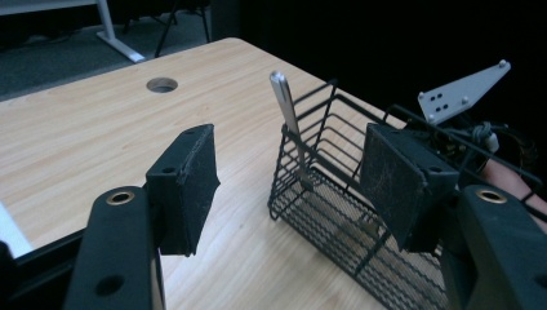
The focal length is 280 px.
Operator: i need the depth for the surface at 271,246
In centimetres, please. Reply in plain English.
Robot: The depth is 28 centimetres.
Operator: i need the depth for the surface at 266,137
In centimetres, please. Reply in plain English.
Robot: The depth is 41 centimetres.
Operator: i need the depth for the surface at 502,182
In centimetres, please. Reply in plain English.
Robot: The depth is 28 centimetres.
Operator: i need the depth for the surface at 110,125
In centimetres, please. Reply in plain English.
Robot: The depth is 38 centimetres.
